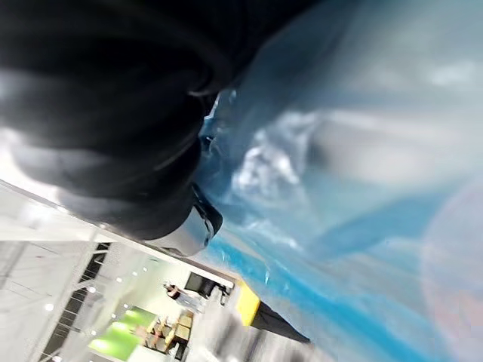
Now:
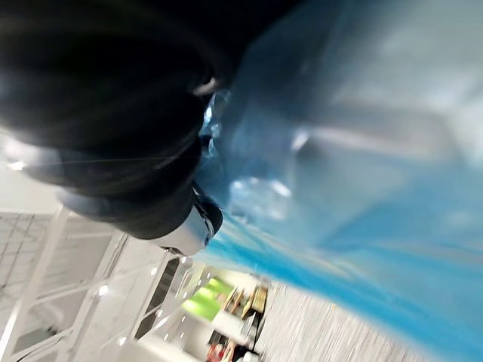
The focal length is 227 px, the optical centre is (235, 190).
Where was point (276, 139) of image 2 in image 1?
moved
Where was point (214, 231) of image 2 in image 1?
on the gripper
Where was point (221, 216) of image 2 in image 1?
on the gripper
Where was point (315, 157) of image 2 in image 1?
moved
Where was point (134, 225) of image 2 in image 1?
on the gripper
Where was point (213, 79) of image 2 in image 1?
on the gripper
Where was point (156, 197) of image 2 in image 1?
on the gripper
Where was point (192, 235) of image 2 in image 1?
on the gripper
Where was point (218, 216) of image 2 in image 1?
on the gripper
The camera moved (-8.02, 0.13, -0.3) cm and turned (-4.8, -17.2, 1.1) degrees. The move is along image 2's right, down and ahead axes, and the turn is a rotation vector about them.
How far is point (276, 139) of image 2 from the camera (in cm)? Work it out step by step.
Match in image 1: it moved, so can't triangulate
Depth by eye ≈ 8.9 cm
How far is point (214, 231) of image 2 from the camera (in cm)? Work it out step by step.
Match in image 1: it moves with the camera, so can't triangulate
Depth by eye ≈ 12.1 cm
